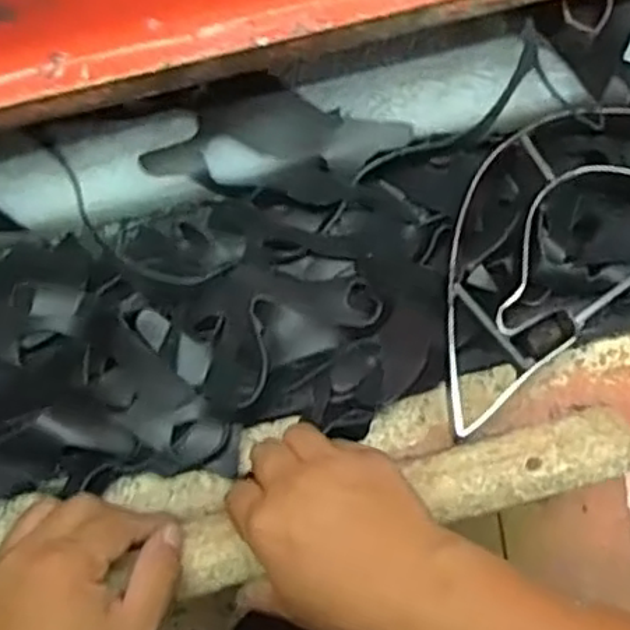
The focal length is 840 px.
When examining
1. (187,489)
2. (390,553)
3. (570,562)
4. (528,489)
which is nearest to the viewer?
(390,553)

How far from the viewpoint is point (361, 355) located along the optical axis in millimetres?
487

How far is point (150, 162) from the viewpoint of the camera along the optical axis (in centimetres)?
50.9

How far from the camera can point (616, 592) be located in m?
1.302

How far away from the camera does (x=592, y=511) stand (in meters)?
1.311

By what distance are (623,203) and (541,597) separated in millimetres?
254

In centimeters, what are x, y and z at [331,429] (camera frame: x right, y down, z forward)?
(1.0, 6.4, 46.7)

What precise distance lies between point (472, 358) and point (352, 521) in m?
0.152

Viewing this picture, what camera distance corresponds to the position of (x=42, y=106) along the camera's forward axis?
1.504 feet

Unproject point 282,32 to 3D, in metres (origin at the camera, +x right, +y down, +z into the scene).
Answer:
(-0.016, -0.149, 0.455)

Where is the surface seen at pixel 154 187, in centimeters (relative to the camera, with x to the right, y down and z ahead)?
(-9.4, -7.5, 51.1)

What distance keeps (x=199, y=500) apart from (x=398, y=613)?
162mm

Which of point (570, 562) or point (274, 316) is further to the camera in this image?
point (570, 562)

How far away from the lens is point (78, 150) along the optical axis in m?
0.509

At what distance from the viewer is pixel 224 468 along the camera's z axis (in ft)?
1.560

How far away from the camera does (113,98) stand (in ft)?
1.531

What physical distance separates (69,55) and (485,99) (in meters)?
0.234

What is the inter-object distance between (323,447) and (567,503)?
995 mm

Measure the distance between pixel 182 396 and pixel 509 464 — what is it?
184 mm

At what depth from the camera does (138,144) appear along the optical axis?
509mm

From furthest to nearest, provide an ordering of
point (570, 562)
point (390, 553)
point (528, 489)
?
point (570, 562) > point (528, 489) > point (390, 553)

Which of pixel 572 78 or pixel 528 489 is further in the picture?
pixel 572 78
